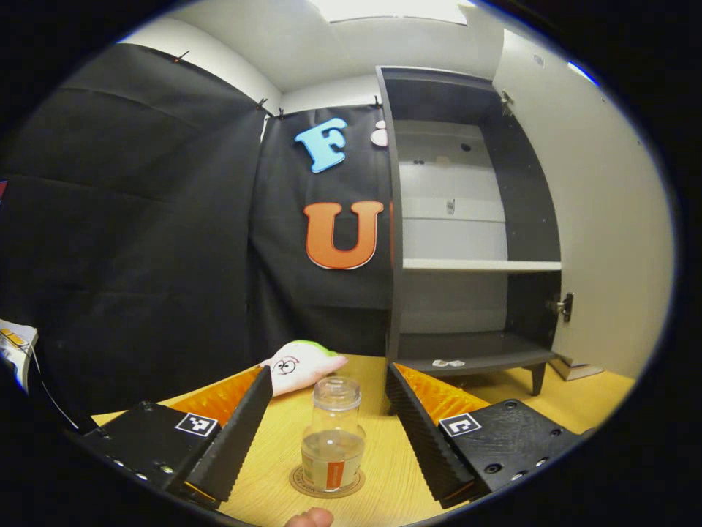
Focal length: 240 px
Is point [345, 332] set back farther from the camera than point [502, 301]? Answer yes or no.
=> Yes
Could you figure out which of point [219, 355] and point [492, 139] is farther away? Reply in plain English.
=> Between point [219, 355] and point [492, 139], the more distant from the lens is point [219, 355].
the depth at the cabinet seen at [455, 219], in millimetres? Reply in plain English.
=> From where the picture was taken, the cabinet seen at [455, 219] is about 618 millimetres away.
Which of point [195, 302] and point [238, 214] is the camera farther from? Reply in plain English.
=> Of point [195, 302] and point [238, 214], the one farther from the camera is point [238, 214].
Can you tell how far point [224, 211] is from the camera, in millimetres? Reply in plain English.
=> The range from the camera to point [224, 211] is 777 millimetres.
Any idea how far point [492, 139] is from the cabinet seen at [455, 219], in millimetres? Reply in plain English.
=> A straight line from point [492, 139] to the cabinet seen at [455, 219] would be 357 millimetres long.
Now find how far point [345, 332] is from point [195, 302]. (in millimetres) Reply in plain English.
=> Point [195, 302] and point [345, 332] are 544 millimetres apart.
how far is it point [219, 355] to point [238, 214]
(in millimetres) Reply in plain English.
=> The distance separating point [219, 355] and point [238, 214] is roughly 630 millimetres.
